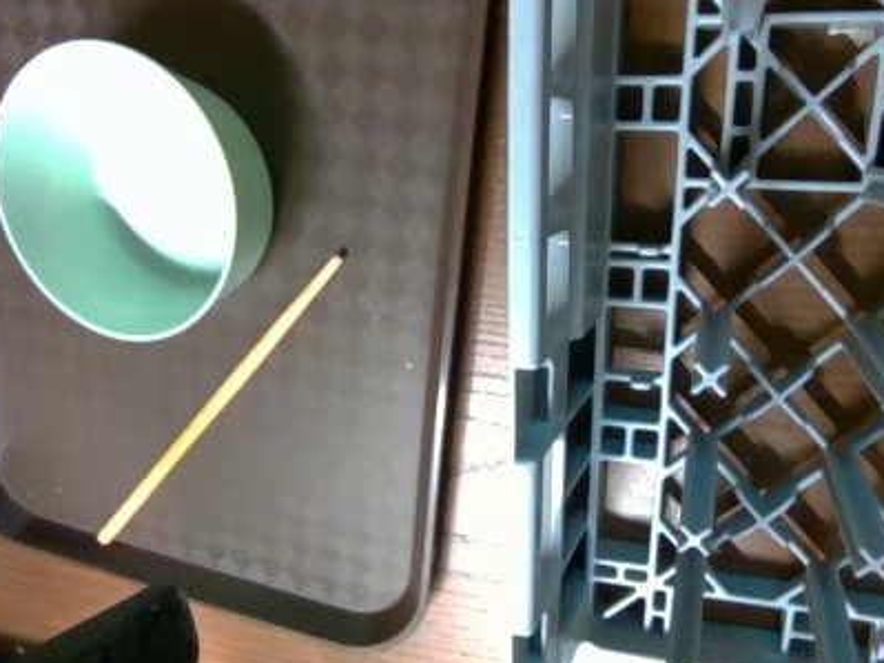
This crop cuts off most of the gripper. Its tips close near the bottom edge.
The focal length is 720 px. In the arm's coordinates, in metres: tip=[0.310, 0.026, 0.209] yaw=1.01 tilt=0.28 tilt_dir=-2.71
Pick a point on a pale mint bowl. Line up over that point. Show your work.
Pale mint bowl: at (134, 202)
Going straight down, the gripper lands at: (658, 324)
Error right in the image ≈ -0.250 m
Error up in the image ≈ 0.045 m
Image right, in the arm's axes = (cos(yaw), sin(yaw)) = (cos(1.01), sin(1.01)) = (0.532, 0.847)
Image up, in the arm's axes = (-sin(yaw), cos(yaw)) = (-0.847, 0.532)
Move = error right × image right + error up × image up = -0.250 × (0.532, 0.847) + 0.045 × (-0.847, 0.532) = (-0.171, -0.188) m
Target = tip + move = (0.310, 0.026) + (-0.171, -0.188) = (0.139, -0.162) m
Distance to move = √((-0.171)² + (-0.188)²) = 0.254 m
Lined up before moving (within 0.02 m)? 0.254 ≥ 0.02, so no
